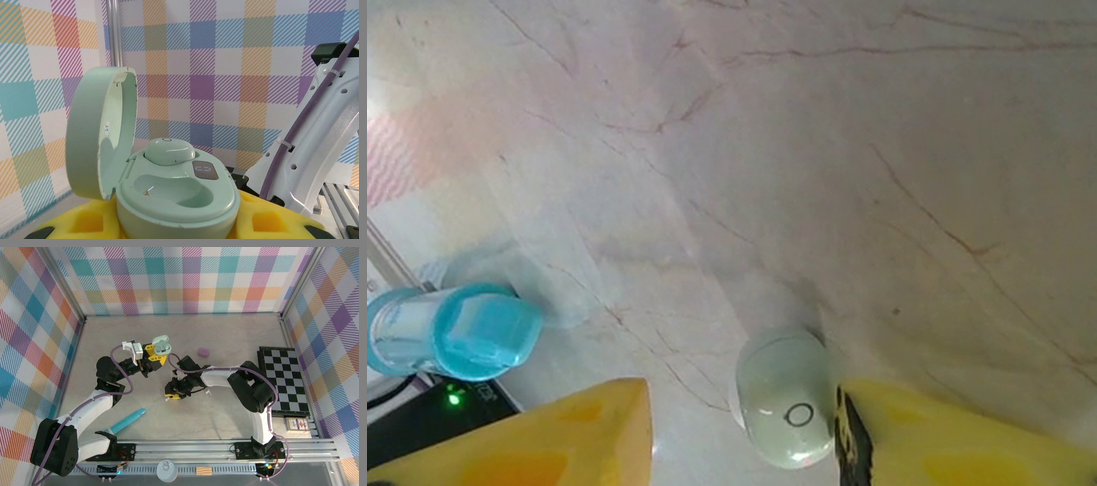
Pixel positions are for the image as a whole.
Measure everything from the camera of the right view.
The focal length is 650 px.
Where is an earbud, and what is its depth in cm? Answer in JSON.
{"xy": [788, 399], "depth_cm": 9.3}
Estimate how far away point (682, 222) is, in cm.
11.6
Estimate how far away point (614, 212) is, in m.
0.136
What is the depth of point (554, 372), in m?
0.233
